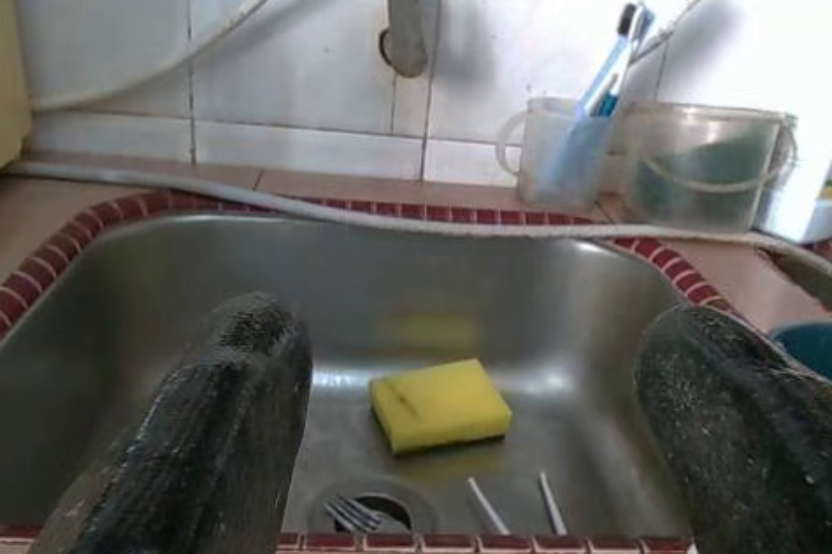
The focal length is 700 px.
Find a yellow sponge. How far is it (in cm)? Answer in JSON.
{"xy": [439, 405], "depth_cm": 53.9}
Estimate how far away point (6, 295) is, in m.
0.365
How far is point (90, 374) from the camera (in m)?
0.448
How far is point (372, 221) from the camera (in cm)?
52.4
